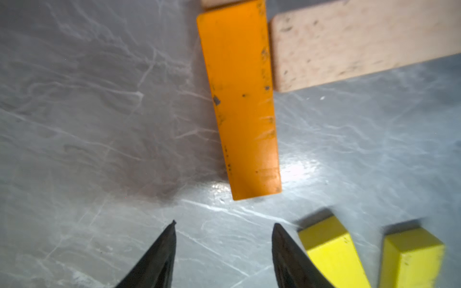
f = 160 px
**As the gripper's camera sees it, which way, up or down, to aim at the bright orange block at pixel [233, 28]?**
up

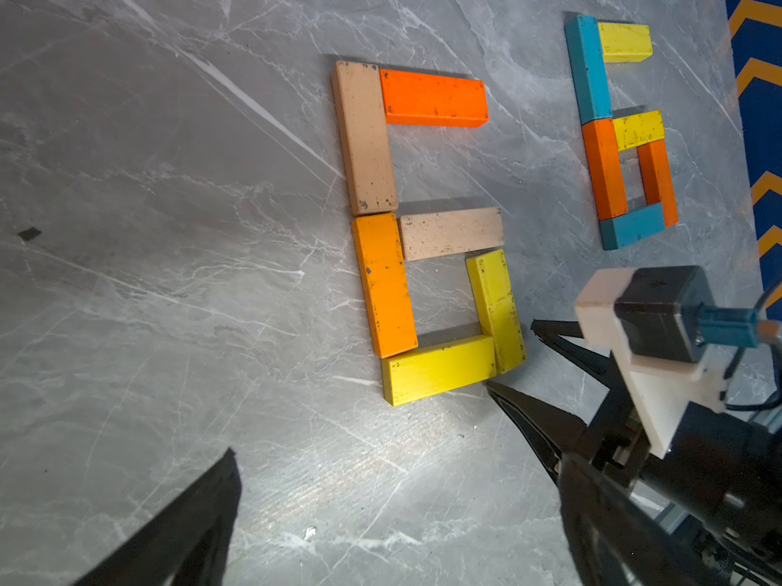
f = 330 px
**As the gripper's camera sees it, which way, up or down, to aim at the short-looking yellow block at pixel [626, 39]?**
up

